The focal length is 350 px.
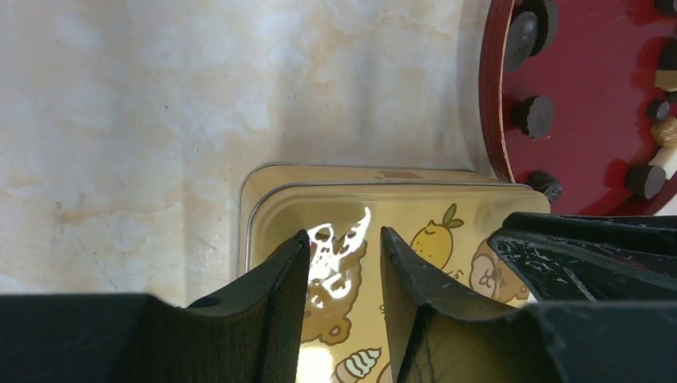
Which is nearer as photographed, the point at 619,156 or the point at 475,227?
the point at 475,227

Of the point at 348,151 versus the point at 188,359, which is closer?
the point at 188,359

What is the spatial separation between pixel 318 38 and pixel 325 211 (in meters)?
0.101

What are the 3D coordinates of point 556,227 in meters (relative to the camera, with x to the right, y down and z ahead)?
(0.102, 0.017, 0.165)

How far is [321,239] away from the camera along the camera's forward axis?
0.152 m

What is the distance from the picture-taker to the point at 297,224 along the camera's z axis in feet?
0.480

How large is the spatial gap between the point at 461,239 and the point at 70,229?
200mm

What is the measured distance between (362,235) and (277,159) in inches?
2.82

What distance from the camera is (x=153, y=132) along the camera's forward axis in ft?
0.562

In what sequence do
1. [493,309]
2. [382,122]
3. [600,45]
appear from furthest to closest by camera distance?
[600,45]
[382,122]
[493,309]

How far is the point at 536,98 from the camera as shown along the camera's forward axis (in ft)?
0.764

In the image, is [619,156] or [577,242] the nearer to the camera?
[577,242]

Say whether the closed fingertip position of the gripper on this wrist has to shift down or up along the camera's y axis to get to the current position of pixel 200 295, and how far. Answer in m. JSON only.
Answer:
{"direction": "down", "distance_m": 0.042}

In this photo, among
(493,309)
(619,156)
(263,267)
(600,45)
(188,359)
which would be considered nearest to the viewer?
(188,359)

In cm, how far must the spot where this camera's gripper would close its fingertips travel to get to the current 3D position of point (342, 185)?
2.3

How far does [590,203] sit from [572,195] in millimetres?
30

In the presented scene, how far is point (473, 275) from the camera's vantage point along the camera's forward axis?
20.1 centimetres

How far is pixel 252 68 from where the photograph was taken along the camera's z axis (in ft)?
0.593

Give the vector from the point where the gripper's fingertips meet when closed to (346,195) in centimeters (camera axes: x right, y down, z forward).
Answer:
(0.1, -1.7, 0.6)

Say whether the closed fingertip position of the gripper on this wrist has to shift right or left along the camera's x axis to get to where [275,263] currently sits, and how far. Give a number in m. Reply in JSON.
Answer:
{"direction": "left", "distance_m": 0.020}

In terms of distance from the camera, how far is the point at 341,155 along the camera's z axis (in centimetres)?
21.4

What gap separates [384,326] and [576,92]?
0.242 metres

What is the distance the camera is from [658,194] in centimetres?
33.2

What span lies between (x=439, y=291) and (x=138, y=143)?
0.526 feet

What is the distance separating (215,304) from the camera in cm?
7.1

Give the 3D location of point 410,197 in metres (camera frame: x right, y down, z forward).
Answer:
(0.032, 0.003, 0.165)

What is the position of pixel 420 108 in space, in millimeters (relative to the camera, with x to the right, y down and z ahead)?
(50, -54, 226)
